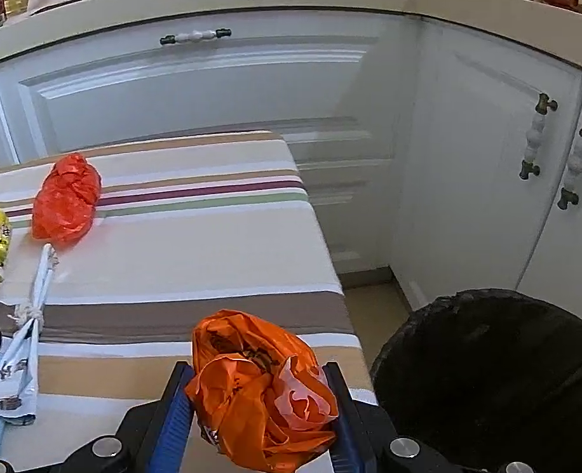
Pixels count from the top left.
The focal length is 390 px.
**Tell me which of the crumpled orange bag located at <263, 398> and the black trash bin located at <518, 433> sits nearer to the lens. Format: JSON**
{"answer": "crumpled orange bag"}

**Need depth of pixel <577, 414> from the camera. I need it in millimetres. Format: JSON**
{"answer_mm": 258}

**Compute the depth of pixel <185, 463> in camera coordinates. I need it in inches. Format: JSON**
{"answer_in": 5.0}

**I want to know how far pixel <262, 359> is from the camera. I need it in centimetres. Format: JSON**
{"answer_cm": 10.6}

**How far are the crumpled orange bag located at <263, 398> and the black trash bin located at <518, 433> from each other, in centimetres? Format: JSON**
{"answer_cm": 34.5}

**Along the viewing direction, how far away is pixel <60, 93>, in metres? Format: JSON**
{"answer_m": 0.592}

